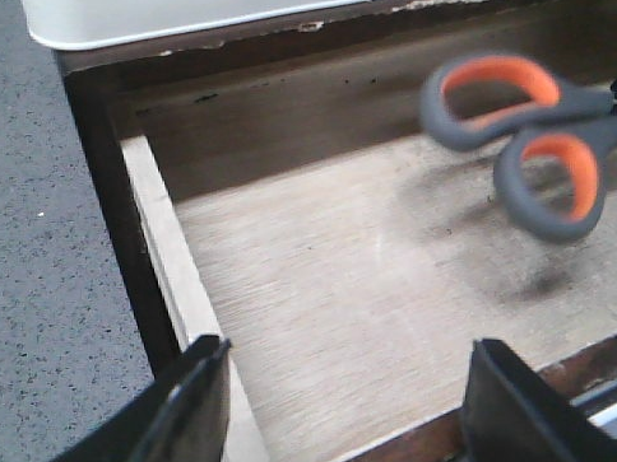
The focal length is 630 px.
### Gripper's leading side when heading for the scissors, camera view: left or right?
right

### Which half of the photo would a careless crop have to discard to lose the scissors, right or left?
right

